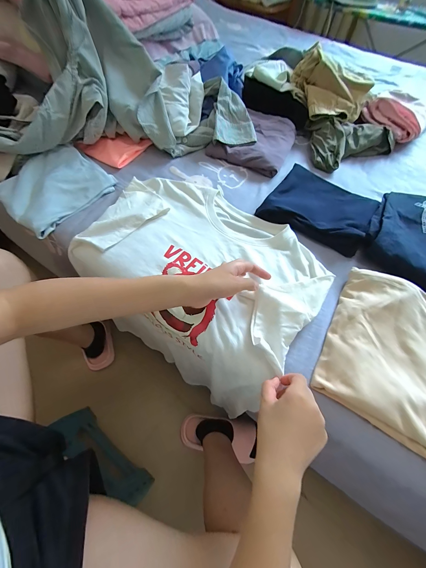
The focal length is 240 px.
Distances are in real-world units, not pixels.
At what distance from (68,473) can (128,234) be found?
0.434 metres

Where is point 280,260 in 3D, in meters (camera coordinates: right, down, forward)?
(0.129, -0.045, 0.450)

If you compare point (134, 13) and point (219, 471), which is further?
point (134, 13)

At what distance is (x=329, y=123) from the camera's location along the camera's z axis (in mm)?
620

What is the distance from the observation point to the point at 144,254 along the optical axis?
1.456 feet

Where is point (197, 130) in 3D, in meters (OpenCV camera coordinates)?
(-0.039, -0.394, 0.605)

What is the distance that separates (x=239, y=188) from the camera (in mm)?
560

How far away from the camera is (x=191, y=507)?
57.3 cm

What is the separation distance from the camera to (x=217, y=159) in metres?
0.609

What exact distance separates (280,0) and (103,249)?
198.6 cm

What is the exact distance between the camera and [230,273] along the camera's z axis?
330 mm

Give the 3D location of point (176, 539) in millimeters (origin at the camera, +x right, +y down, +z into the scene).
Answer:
(-49, 347, 319)

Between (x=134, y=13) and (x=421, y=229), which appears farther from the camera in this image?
(x=134, y=13)

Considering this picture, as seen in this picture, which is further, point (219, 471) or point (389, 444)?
point (219, 471)

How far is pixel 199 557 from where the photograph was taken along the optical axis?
300mm

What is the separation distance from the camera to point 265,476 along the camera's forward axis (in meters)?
0.248

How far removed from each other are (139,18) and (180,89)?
25.7cm

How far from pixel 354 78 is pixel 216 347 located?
2.690 feet

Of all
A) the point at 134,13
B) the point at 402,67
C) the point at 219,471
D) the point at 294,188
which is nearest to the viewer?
the point at 219,471

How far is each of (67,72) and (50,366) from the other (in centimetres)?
74.2

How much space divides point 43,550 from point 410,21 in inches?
77.93

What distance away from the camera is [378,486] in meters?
0.348

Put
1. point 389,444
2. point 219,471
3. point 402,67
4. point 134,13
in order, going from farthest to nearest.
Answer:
point 402,67 → point 134,13 → point 219,471 → point 389,444
